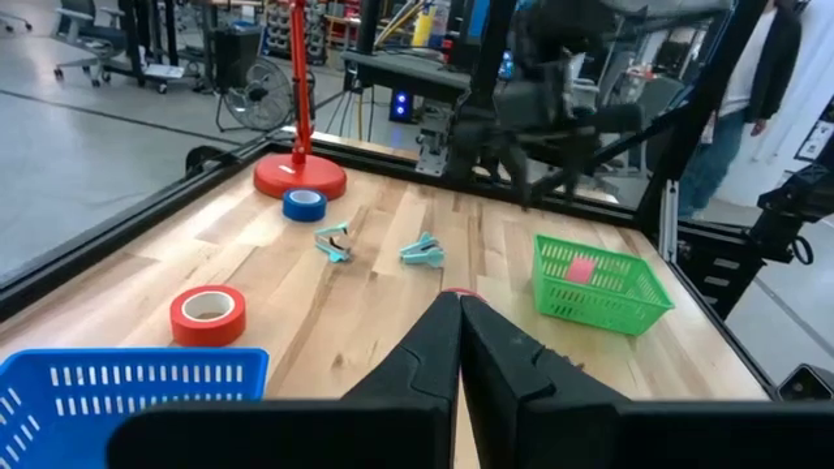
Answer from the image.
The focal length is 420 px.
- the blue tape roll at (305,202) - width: 60 mm
